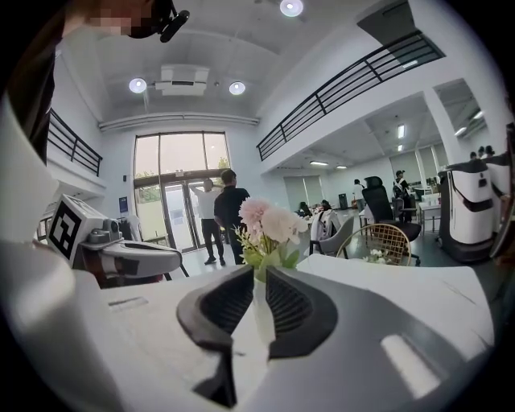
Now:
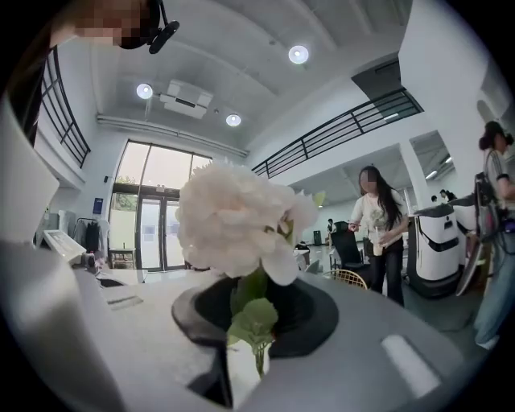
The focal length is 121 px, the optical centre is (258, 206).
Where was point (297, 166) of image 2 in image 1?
[315, 123]
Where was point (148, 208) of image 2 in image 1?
[172, 194]
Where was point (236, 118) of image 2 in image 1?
[239, 86]
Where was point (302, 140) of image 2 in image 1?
[316, 95]
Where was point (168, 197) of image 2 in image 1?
[189, 179]
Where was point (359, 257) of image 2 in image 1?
[391, 215]
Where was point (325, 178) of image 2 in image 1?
[347, 134]
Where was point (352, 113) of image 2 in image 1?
[366, 61]
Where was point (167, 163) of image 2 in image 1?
[180, 148]
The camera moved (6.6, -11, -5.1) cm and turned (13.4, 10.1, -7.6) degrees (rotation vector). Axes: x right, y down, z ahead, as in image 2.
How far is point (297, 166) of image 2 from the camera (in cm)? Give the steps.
Same point in image 1: (315, 123)
Lens distortion: too large to triangulate
Depth by eye ≈ 314.3 cm
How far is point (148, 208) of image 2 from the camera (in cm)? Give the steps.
Same point in image 1: (172, 194)
Lens distortion: too large to triangulate
Depth by eye ≈ 313.1 cm
